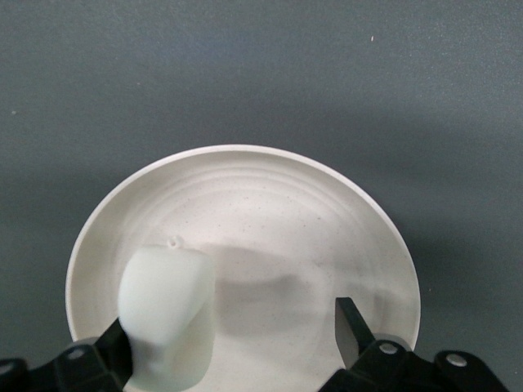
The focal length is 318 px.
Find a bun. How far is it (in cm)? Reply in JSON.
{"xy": [167, 314], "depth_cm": 12.9}
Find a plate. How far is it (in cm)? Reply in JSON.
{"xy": [270, 221], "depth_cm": 18.3}
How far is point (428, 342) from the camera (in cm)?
20.4
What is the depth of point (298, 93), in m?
0.171
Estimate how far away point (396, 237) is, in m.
0.171
